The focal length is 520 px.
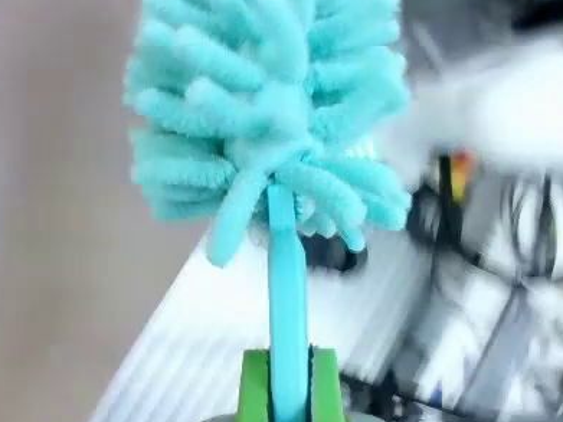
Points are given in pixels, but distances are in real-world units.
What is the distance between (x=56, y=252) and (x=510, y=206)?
89.5 centimetres

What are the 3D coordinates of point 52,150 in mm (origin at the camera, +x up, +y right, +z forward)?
(67, -245, 522)

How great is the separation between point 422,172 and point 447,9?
150.2 cm

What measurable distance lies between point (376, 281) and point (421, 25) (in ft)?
4.72

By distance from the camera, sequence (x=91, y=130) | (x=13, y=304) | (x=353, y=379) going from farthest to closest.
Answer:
(x=353, y=379)
(x=91, y=130)
(x=13, y=304)

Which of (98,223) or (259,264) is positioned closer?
(98,223)

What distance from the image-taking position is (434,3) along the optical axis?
80.20 inches

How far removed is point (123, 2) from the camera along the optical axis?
56.4cm

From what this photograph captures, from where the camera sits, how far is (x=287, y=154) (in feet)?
0.47

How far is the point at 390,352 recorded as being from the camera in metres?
0.98

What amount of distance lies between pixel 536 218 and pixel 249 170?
1112 millimetres

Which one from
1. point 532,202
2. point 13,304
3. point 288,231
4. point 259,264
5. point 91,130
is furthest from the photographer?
point 532,202

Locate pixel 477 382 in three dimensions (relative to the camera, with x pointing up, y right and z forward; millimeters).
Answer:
(-341, 399, 968)

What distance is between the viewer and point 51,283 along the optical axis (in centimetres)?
51.9

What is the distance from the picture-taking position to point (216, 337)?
78.3 centimetres

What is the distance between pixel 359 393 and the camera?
2.907 feet

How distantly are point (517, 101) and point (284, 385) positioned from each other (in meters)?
0.56

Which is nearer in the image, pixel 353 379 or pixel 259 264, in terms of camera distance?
pixel 259 264

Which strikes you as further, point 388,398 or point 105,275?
point 388,398

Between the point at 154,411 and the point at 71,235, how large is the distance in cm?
33.5

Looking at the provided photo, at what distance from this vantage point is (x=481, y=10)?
2.19 m

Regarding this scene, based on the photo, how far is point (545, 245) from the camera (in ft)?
3.59

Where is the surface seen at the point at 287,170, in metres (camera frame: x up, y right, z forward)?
(0.011, 0.002, 0.142)
